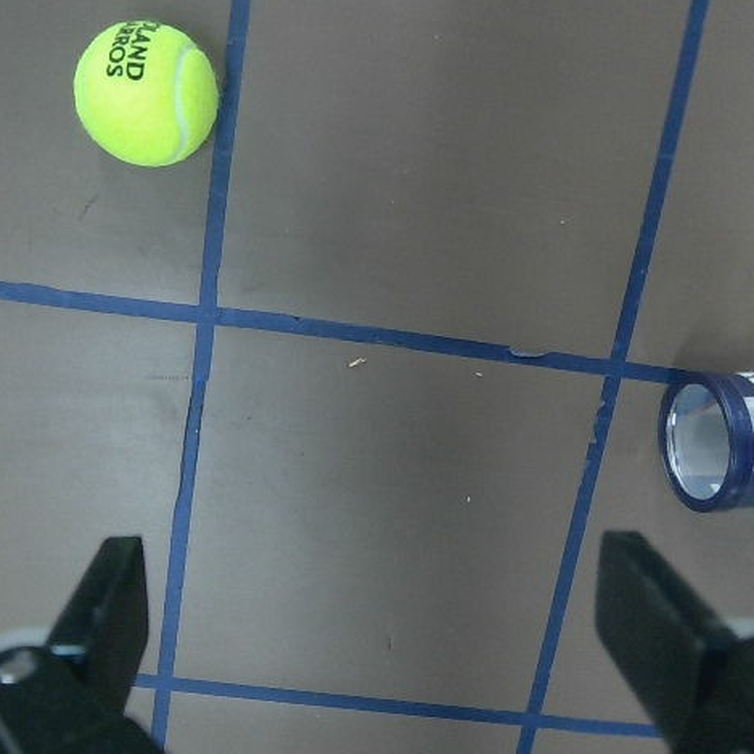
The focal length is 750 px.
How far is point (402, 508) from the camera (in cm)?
45.4
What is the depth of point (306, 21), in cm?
39.1
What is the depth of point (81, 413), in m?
0.433
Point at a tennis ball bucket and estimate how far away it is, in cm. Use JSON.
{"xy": [738, 433], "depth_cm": 37.6}
